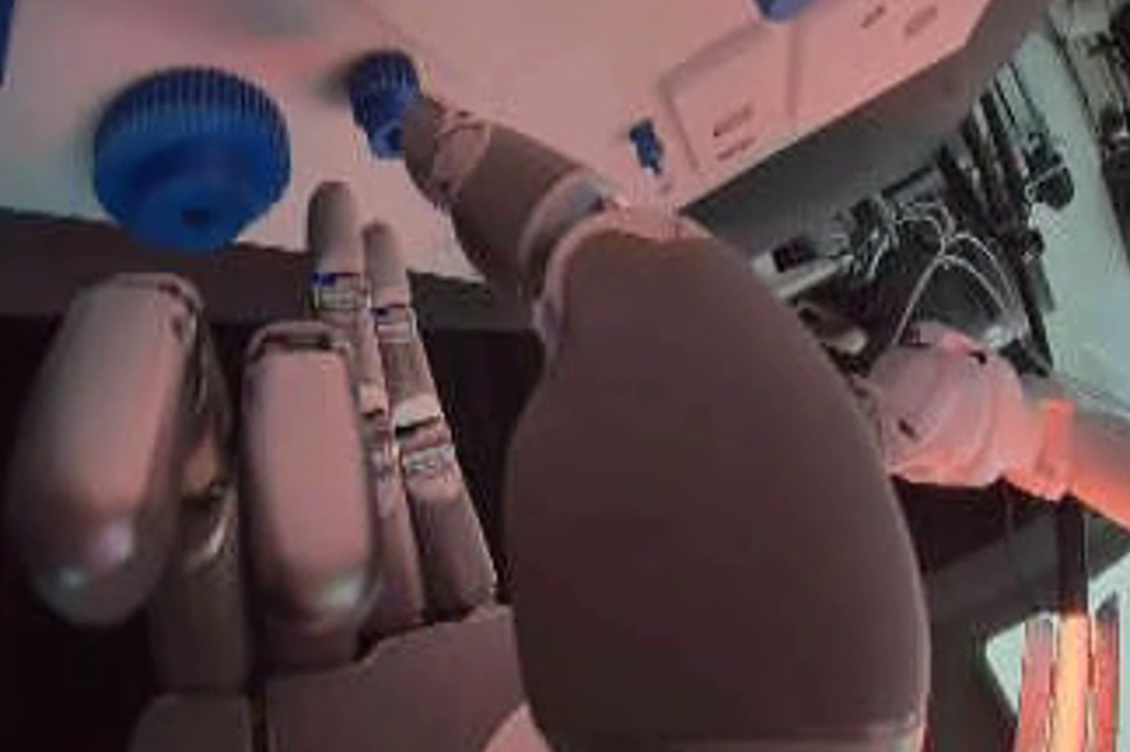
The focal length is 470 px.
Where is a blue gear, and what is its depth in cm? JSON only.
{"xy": [194, 152], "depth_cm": 11.0}
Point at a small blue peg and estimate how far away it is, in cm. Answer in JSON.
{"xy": [383, 89], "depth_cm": 12.5}
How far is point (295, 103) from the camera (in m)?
0.130
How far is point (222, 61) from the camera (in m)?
0.105
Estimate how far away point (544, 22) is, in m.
0.132
